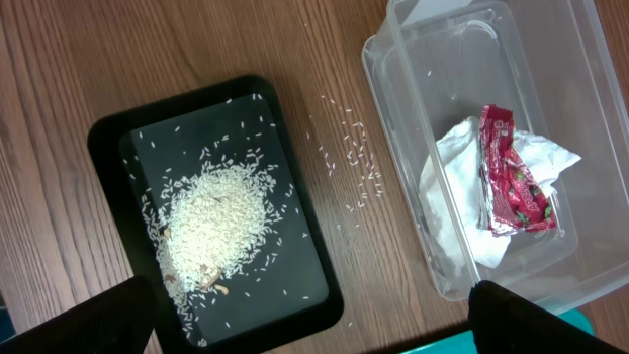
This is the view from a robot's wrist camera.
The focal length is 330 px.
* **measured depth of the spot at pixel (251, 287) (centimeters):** 36.4
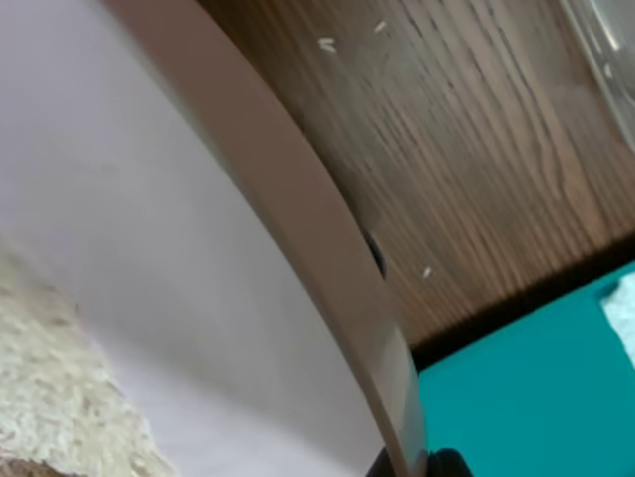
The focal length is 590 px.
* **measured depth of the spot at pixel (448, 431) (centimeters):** 32.5
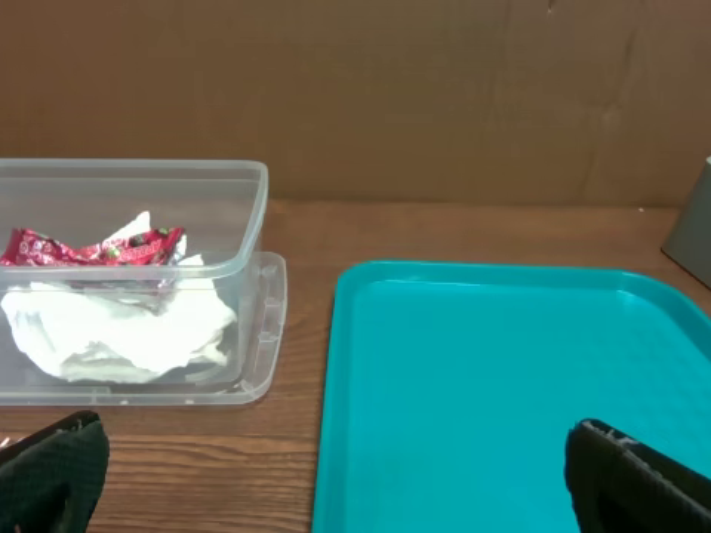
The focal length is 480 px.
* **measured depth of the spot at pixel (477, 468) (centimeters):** 28.3
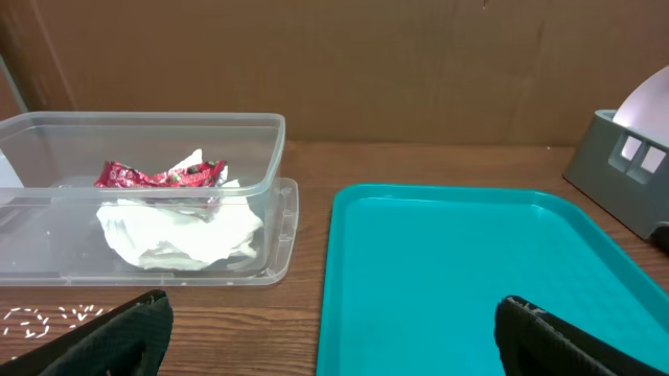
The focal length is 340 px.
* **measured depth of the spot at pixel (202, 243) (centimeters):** 31.7
